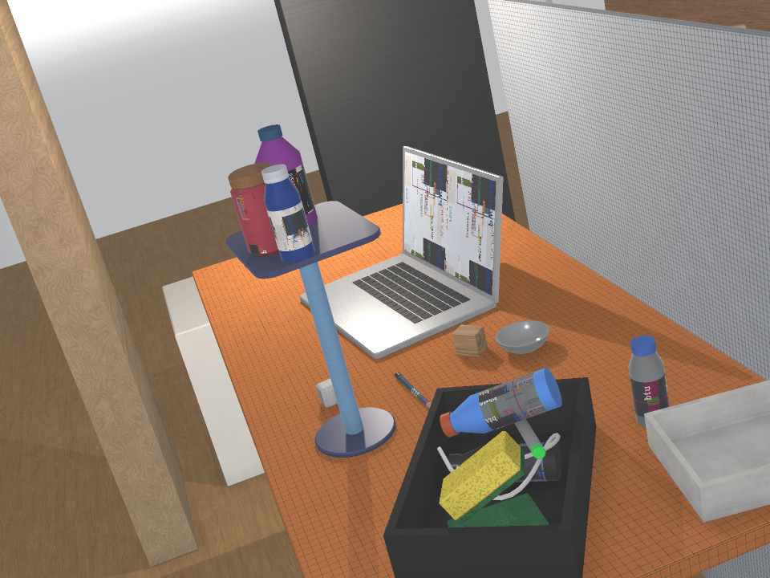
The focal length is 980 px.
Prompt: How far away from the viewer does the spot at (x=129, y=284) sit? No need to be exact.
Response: 4.6 metres.

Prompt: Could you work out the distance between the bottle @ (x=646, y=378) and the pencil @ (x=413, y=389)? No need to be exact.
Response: 0.4 metres.

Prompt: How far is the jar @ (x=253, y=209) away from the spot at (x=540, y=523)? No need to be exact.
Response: 0.5 metres.

